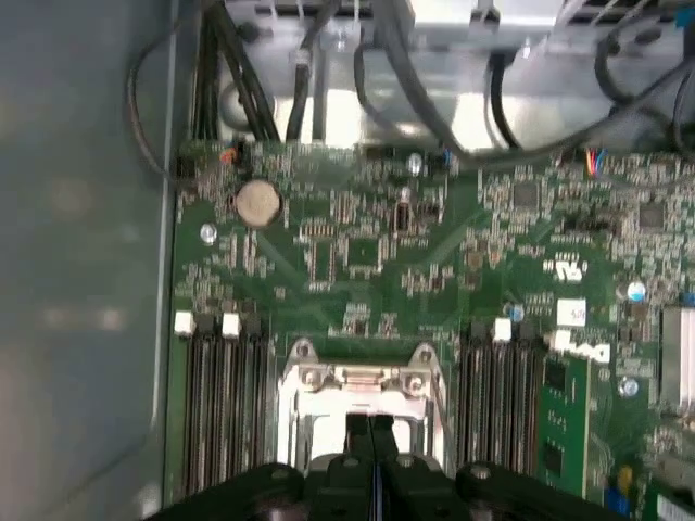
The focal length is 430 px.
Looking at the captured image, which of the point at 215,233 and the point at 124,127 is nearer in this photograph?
the point at 124,127

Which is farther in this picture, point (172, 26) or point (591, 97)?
point (591, 97)

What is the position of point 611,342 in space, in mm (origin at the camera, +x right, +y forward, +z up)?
(122, 195, -35)

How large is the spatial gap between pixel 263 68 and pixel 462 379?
0.181 m

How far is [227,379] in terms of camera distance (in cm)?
19.7

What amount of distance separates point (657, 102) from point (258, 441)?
0.241 metres

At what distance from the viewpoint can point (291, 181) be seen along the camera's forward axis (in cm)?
20.1

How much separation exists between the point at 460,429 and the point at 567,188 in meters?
0.121

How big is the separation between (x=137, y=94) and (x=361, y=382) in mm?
150

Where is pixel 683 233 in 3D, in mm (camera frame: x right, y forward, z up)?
(156, 196, 14)

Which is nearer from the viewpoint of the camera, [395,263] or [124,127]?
[124,127]

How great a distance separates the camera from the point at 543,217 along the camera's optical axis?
0.198 metres

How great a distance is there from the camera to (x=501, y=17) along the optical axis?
4.66 inches

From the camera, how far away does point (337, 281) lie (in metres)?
0.199

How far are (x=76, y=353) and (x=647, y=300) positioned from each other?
0.233m

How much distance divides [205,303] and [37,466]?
0.297 ft

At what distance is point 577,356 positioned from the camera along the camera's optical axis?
0.547 feet

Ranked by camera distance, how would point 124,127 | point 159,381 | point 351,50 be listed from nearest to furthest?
1. point 124,127
2. point 159,381
3. point 351,50

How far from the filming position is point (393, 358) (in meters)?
0.197

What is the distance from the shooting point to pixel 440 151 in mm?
198

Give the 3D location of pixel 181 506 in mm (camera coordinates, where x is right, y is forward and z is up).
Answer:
(-34, 88, -50)

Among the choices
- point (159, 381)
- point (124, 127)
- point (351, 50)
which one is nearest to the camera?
point (124, 127)

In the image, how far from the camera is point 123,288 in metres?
0.164
